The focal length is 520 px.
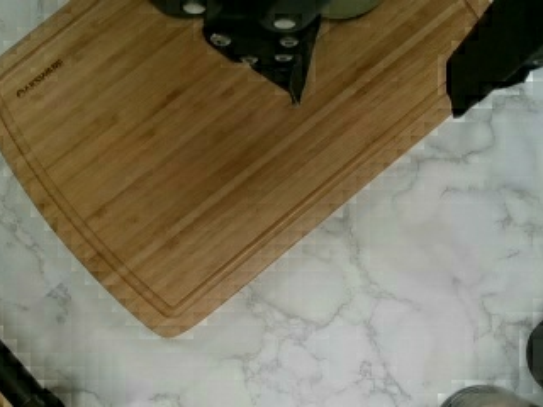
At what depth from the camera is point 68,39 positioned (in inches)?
18.35

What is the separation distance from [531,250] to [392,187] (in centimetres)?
13.2

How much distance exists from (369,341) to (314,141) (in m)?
0.178

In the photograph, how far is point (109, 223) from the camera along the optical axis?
1.462ft

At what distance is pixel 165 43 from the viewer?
1.520ft

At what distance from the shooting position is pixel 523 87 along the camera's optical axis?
0.472 metres

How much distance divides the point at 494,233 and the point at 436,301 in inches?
3.10

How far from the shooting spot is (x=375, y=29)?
18.36 inches

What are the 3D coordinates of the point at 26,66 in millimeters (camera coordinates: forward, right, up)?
(465, -216, 121)

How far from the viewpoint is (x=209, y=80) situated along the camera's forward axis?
46.1 cm

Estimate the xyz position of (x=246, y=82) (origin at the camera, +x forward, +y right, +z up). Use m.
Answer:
(0.461, -0.022, 0.107)

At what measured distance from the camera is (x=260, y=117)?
1.502 ft

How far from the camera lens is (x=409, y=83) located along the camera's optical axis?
463 mm

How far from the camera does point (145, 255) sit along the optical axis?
1.450ft

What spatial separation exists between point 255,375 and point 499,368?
8.13 inches

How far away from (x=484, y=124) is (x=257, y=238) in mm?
228

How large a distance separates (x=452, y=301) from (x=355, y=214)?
0.111 meters

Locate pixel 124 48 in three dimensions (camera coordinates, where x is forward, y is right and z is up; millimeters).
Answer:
(463, -130, 137)
